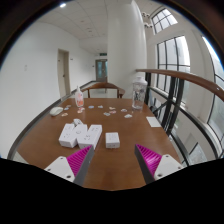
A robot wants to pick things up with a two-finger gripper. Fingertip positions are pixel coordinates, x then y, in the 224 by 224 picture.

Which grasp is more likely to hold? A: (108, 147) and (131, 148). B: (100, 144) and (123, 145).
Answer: B

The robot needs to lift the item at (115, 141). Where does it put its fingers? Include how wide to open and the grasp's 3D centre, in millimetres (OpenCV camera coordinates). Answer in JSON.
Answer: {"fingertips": [[103, 141], [121, 141]], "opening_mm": 65, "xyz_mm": [0, 105, 297]}

